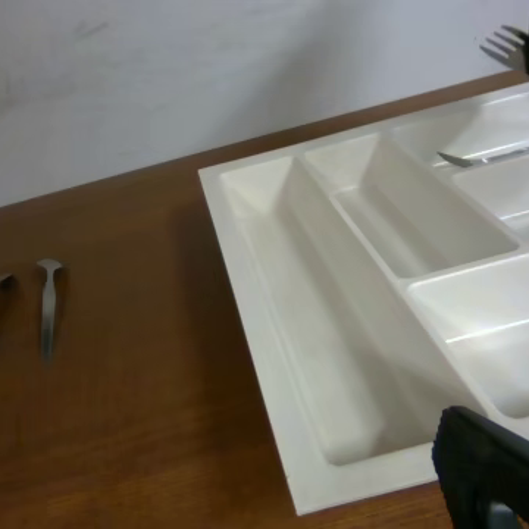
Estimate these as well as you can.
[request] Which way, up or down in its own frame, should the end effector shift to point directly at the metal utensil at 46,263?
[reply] down
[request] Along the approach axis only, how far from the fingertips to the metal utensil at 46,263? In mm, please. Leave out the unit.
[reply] 357
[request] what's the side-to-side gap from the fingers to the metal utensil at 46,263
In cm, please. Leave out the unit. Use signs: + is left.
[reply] +16.7
